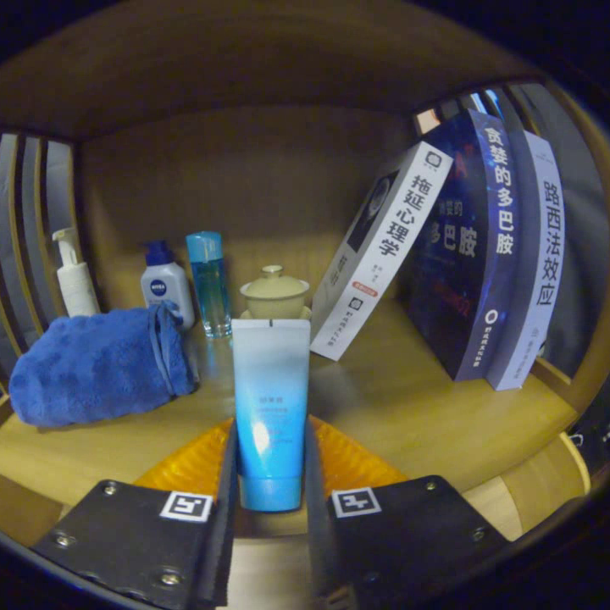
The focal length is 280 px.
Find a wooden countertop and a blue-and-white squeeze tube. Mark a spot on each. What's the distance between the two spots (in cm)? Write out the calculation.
Wooden countertop: at (402, 407), depth ≈ 19.2 cm
Blue-and-white squeeze tube: at (270, 407), depth ≈ 12.0 cm
Difference across the image ≈ 10.9 cm
Depth difference = 19.2 - 12.0 = 7.2 cm
Distance = √(difference across the image² + depth difference²) = √(10.9² + 7.2²) = 13.1 cm
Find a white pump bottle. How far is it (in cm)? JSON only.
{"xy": [73, 275], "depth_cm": 28.1}
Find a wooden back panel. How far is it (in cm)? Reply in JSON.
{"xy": [249, 179], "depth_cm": 34.3}
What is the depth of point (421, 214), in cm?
19.4
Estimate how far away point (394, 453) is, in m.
0.148
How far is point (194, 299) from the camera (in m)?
0.392
